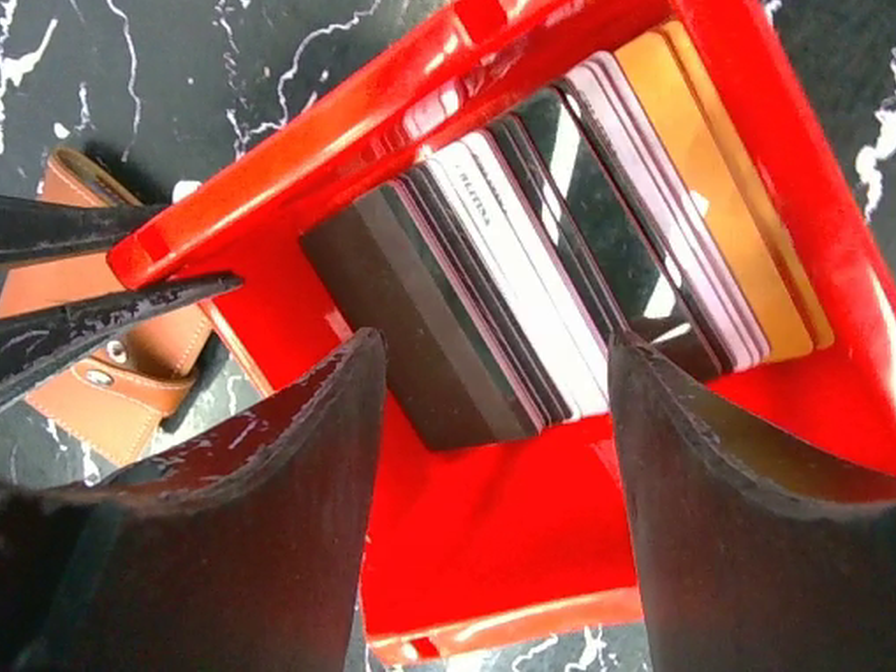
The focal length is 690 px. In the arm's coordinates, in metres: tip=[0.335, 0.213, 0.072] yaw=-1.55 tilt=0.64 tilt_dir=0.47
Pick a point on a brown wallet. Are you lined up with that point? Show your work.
Brown wallet: at (115, 394)
Where the gripper would land if lowered straight down: (549, 283)
Offset right in the picture: about -0.169 m
Offset up in the picture: about -0.062 m
Picture right, in the arm's axes = (cos(yaw), sin(yaw)) = (cos(-1.55), sin(-1.55)) = (0.021, -1.000)
Picture up, in the arm's axes = (-sin(yaw), cos(yaw)) = (1.000, 0.021)
Move = offset right * picture right + offset up * picture up = -0.169 * (0.021, -1.000) + (-0.062) * (1.000, 0.021) = (-0.066, 0.168) m
Goal = tip + move = (0.335, 0.213) + (-0.066, 0.168) = (0.269, 0.381) m
Length of the move = sqrt((-0.066)^2 + 0.168^2) = 0.180 m
Lined up (within 0.02 m)? 0.180 >= 0.02, so no
